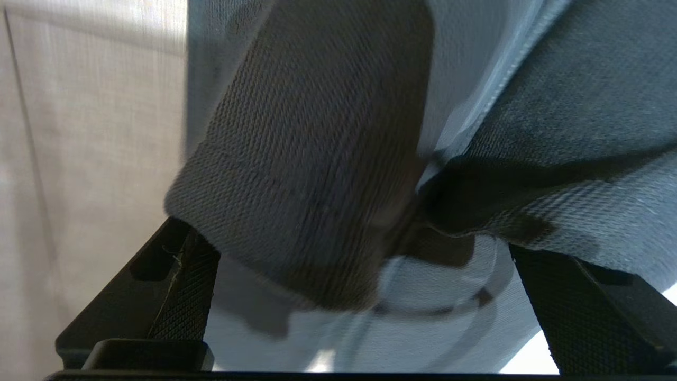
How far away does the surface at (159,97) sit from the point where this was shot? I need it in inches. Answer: 5.2 inches.
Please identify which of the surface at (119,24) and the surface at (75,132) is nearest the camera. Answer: The surface at (119,24).
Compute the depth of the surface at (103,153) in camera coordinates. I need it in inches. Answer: 5.7 inches.
